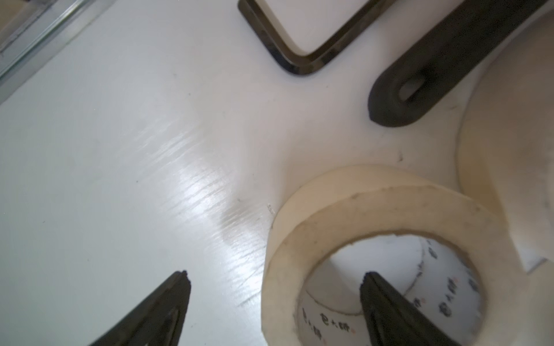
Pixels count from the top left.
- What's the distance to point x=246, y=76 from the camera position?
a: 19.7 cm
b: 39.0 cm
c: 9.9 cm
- c
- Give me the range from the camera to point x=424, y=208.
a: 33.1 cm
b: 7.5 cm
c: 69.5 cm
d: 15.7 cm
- b
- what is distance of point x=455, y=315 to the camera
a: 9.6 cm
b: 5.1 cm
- a
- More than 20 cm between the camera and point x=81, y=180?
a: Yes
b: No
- b
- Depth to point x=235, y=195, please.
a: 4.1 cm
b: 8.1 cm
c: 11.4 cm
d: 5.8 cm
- c
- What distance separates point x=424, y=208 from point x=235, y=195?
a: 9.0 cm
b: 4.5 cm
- a
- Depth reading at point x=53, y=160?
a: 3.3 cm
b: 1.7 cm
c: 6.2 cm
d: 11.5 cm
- d
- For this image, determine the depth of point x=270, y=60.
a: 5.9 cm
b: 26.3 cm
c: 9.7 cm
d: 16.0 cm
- c
